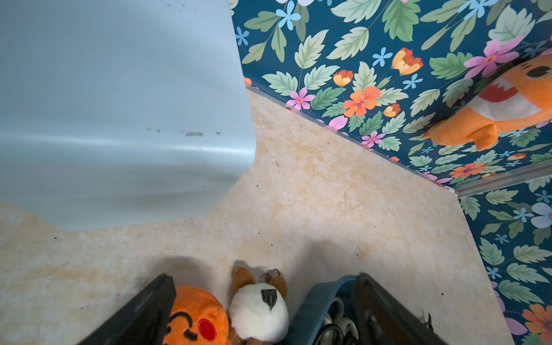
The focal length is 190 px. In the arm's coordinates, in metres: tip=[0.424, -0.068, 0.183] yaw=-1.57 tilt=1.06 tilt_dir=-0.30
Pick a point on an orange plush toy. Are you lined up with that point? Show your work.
Orange plush toy: pixel (197, 319)
Spot straight below the gripper: (199, 287)
Gap right in the image ≈ -0.008 m
Gap up in the image ≈ -0.024 m
Image right, in the arm's axes = (cos(yaw), sin(yaw)) = (cos(-1.57), sin(-1.57)) = (0.001, -1.000)
Image up, in the arm's axes = (-sin(yaw), cos(yaw)) = (1.000, 0.001)
Move = gap right × image right + gap up × image up = -0.008 × (0.001, -1.000) + (-0.024) × (1.000, 0.001) = (-0.024, 0.008) m
Target = tip + move = (0.424, -0.068) + (-0.024, 0.008) = (0.400, -0.060) m
Distance to move = √((-0.024)² + 0.008²) = 0.025 m
Lined up (within 0.02 m)? 0.025 ≥ 0.02, so no
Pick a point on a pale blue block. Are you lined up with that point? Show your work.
Pale blue block: pixel (120, 104)
Spot straight below the gripper: (199, 287)
Gap right in the image ≈ -0.084 m
Gap up in the image ≈ 0.072 m
Image right, in the arm's axes = (cos(yaw), sin(yaw)) = (cos(-1.57), sin(-1.57)) = (0.001, -1.000)
Image up, in the arm's axes = (-sin(yaw), cos(yaw)) = (1.000, 0.001)
Move = gap right × image right + gap up × image up = -0.084 × (0.001, -1.000) + 0.072 × (1.000, 0.001) = (0.072, 0.084) m
Target = tip + move = (0.424, -0.068) + (0.072, 0.084) = (0.496, 0.016) m
Distance to move = √(0.072² + 0.084²) = 0.111 m
Lined up (within 0.02 m)? 0.111 ≥ 0.02, so no
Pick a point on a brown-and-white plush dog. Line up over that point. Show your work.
Brown-and-white plush dog: pixel (258, 311)
Spot straight below the gripper: (199, 287)
Gap right in the image ≈ 0.058 m
Gap up in the image ≈ -0.021 m
Image right, in the arm's axes = (cos(yaw), sin(yaw)) = (cos(-1.57), sin(-1.57)) = (0.001, -1.000)
Image up, in the arm's axes = (-sin(yaw), cos(yaw)) = (1.000, 0.001)
Move = gap right × image right + gap up × image up = 0.058 × (0.001, -1.000) + (-0.021) × (1.000, 0.001) = (-0.021, -0.058) m
Target = tip + move = (0.424, -0.068) + (-0.021, -0.058) = (0.403, -0.126) m
Distance to move = √((-0.021)² + (-0.058)²) = 0.062 m
Lined up to begin with (within 0.02 m)? 0.062 ≥ 0.02, so no
